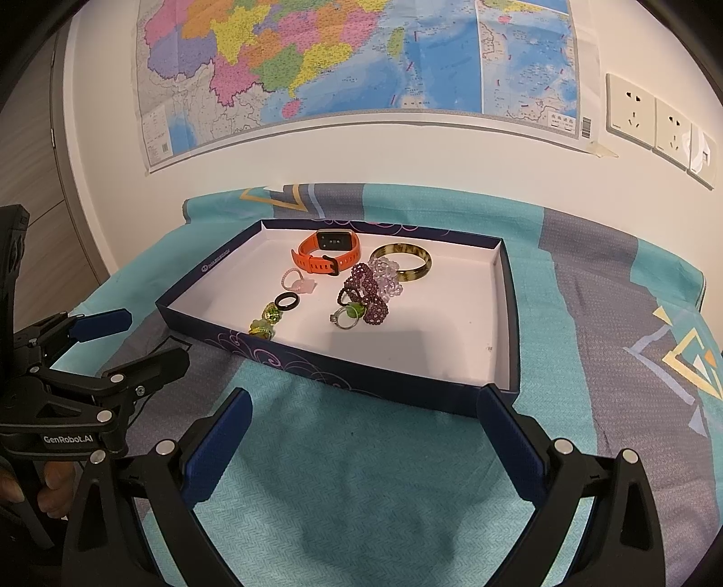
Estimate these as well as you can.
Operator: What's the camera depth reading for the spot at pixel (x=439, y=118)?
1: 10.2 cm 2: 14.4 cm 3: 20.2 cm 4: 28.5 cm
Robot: 4
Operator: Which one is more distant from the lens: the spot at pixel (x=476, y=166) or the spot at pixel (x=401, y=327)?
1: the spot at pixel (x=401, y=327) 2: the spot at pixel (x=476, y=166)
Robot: 2
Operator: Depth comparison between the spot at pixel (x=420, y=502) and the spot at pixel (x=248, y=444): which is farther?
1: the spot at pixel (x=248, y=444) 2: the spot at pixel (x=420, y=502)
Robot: 1
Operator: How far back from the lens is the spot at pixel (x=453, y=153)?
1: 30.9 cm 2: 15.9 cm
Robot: 1
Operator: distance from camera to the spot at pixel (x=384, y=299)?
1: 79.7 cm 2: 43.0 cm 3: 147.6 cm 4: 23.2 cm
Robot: 4
